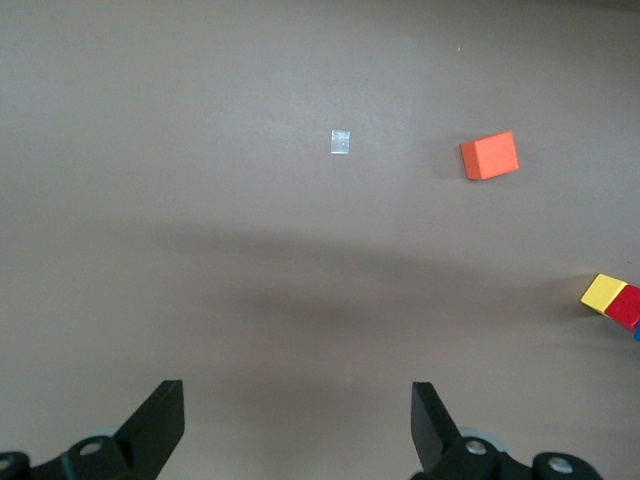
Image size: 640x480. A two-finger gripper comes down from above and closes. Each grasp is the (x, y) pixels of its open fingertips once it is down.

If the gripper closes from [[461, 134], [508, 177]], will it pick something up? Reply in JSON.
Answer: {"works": true}

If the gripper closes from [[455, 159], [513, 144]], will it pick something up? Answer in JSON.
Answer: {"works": true}

